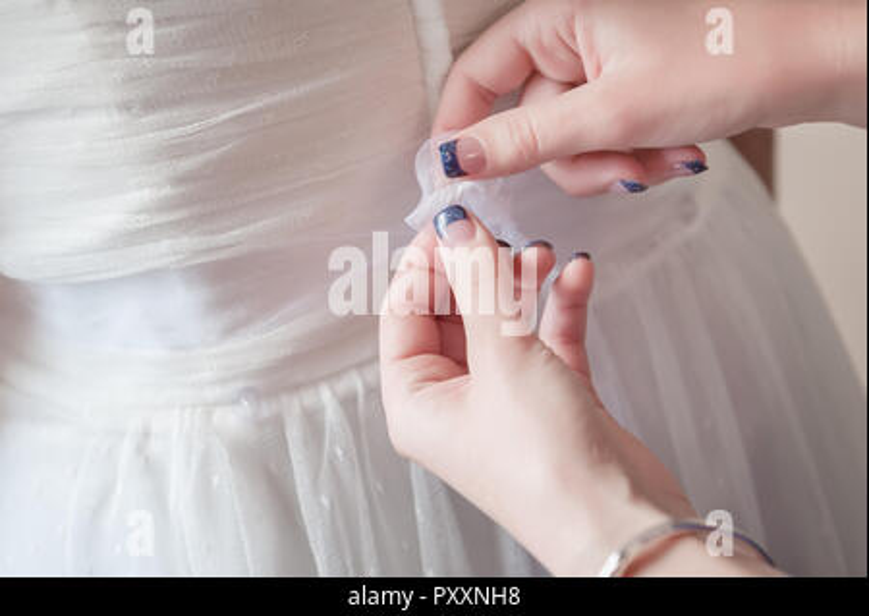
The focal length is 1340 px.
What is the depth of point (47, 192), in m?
0.54
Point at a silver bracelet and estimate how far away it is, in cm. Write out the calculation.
Pixel: (667, 533)
Endpoints: (607, 559), (756, 541)
Size in pixels = √((756 - 607)² + (559 - 541)²) = 150 px
True size ≈ 5.1 cm
Depth = focal length · true size / size in pixels = 1340 · 5.1 / 150 = 45.6 cm
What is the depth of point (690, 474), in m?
0.67
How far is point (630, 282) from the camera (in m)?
0.64
